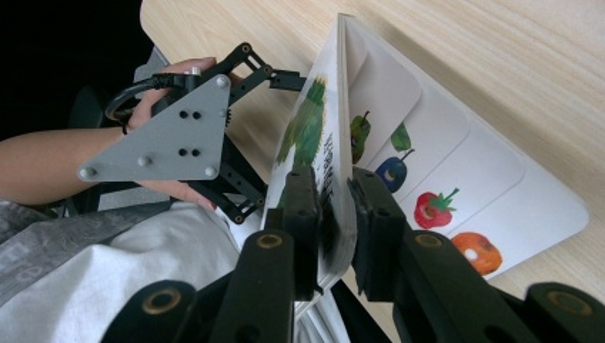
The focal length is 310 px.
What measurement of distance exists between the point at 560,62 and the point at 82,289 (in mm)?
442

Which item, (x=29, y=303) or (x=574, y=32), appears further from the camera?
(x=29, y=303)

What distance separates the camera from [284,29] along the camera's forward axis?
11.44 inches

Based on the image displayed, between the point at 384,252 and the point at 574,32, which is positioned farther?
the point at 574,32

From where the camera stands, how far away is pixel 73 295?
1.040ft

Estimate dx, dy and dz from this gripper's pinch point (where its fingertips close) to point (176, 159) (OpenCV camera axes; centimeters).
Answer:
(-7.9, -1.3, 6.1)

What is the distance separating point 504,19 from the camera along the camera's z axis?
18.7 centimetres

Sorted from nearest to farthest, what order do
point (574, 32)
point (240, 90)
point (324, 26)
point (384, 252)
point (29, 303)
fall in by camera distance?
point (384, 252) → point (574, 32) → point (240, 90) → point (324, 26) → point (29, 303)

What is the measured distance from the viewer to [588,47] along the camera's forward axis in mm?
166

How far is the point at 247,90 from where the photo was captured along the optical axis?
234 millimetres

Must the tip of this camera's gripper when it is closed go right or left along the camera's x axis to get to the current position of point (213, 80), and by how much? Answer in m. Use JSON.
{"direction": "left", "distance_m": 0.058}

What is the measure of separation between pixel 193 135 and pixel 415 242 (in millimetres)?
140

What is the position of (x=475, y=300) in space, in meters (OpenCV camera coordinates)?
(0.029, 0.022, 0.052)

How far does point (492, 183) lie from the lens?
0.190m

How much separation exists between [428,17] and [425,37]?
0.013 m

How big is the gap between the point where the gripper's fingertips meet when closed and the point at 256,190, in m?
0.138

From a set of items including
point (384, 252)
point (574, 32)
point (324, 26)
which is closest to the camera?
point (384, 252)

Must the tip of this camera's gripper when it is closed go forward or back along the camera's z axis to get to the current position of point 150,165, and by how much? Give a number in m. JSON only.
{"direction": "forward", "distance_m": 0.056}

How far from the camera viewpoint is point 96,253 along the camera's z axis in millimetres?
348

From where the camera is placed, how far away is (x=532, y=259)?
19.0 centimetres

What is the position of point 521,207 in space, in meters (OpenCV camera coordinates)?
(0.132, 0.022, 0.185)

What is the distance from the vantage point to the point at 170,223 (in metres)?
0.376

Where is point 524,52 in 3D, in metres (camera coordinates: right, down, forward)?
(0.132, -0.071, 0.183)

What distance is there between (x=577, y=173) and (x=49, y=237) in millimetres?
502

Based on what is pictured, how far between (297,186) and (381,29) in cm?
19.0

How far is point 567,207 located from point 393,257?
0.163 meters
